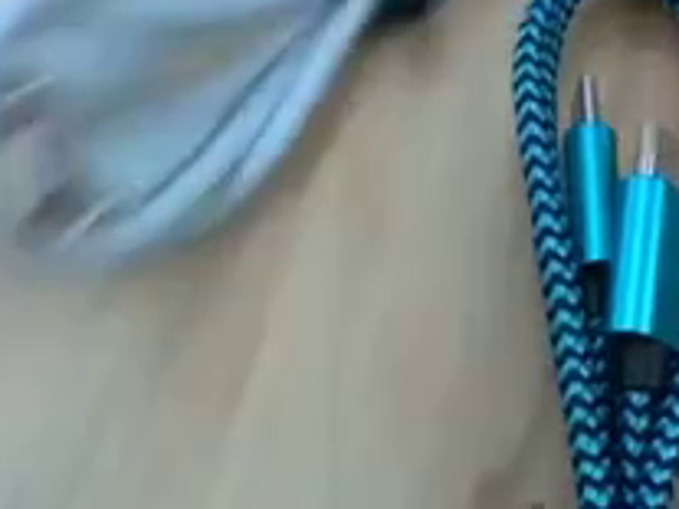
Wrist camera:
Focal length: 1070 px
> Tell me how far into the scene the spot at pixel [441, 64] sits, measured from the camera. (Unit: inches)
5.4 in
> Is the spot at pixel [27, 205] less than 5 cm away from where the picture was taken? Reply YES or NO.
NO
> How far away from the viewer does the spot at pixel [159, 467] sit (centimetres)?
12.0 cm
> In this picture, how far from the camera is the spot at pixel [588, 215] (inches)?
4.4 in
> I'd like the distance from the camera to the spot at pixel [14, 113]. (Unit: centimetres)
11.3 cm
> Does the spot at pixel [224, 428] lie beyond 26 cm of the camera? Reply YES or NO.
NO
